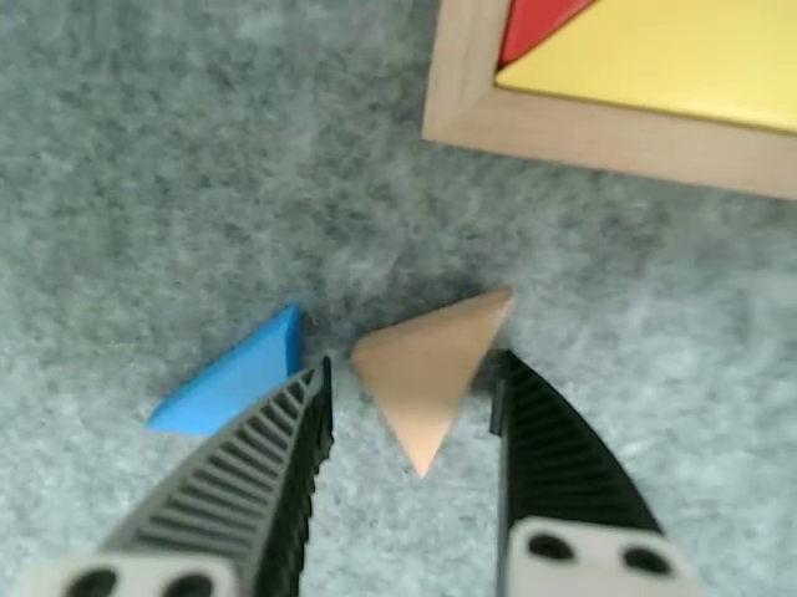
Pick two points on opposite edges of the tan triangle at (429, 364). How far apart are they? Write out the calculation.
Actual span ≈ 2.3 cm
Opposite edges: (368, 333), (468, 384)
Span in pixels = √((468 - 368)² + (384 - 333)²) = 112 px
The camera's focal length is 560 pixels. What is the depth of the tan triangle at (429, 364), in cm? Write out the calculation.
Depth = focal length · actual span / span in pixels = 560 · 2.3 / 112 = 11.5 cm
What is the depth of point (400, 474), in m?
0.13
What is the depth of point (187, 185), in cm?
10.7
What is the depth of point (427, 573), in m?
0.14
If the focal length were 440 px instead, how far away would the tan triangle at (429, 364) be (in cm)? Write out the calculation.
Depth = focal length · actual span / span in pixels = 440 · 2.3 / 112 = 9.0 cm
